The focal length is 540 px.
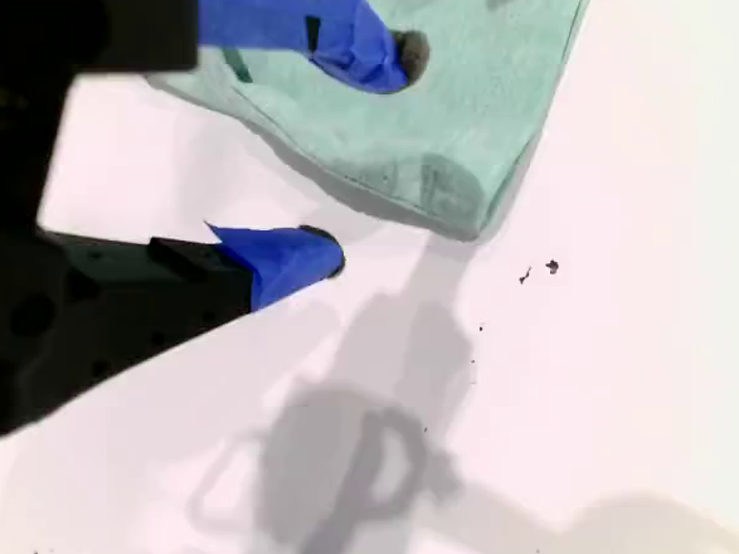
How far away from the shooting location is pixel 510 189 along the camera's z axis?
150 mm

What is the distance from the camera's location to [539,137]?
0.15m

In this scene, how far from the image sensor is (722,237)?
120 millimetres

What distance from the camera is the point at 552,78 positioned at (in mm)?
147

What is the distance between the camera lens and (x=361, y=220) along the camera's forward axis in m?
0.18

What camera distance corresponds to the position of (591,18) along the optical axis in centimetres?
14.6

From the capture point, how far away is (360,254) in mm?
175

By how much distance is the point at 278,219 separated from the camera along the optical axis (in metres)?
0.20

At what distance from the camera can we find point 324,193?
0.618 ft
